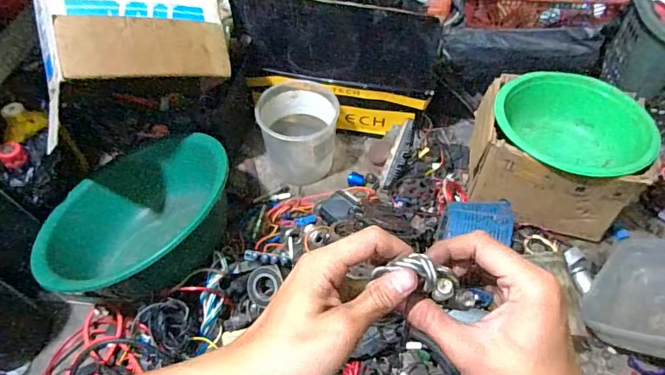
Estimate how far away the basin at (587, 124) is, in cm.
86.8
